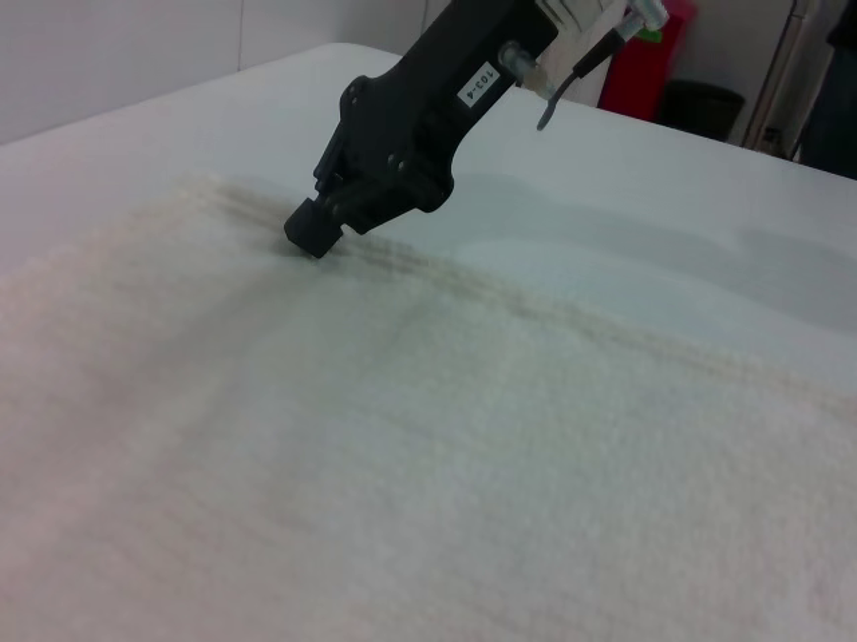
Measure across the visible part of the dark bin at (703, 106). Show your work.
True size ≈ 27.3 cm
Edge pixels: (662, 97), (735, 118)
Size in pixels = sqrt((735 - 662)^2 + (118 - 97)^2) = 76 px
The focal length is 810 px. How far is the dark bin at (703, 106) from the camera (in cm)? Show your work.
Distance = focal length * true size / size in pixels = 810 * 27.3 / 76 = 291.0 cm
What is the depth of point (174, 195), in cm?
41.2
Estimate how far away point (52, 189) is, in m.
0.408
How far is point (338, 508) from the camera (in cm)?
24.8
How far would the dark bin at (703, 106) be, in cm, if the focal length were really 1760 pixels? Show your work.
Distance = focal length * true size / size in pixels = 1760 * 27.3 / 76 = 632.2 cm
